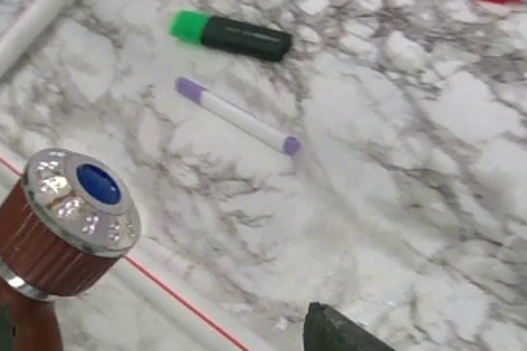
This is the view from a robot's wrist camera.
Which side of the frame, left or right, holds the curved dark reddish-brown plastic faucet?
left

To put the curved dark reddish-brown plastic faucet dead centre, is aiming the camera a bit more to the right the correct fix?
no

